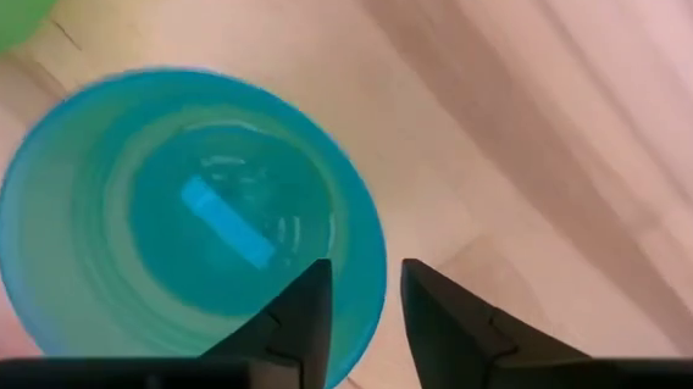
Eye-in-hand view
**Question:** Out of the point at (619, 229) and the point at (148, 144), which one is the farther away?
**Answer:** The point at (619, 229)

**Question:** Tell me how far into the scene the point at (96, 35) sits, measured from the camera. [cm]
**Answer:** 15.3 cm

**Question:** What distance separates the point at (282, 171) from the camera? [cm]
**Answer:** 15.6 cm

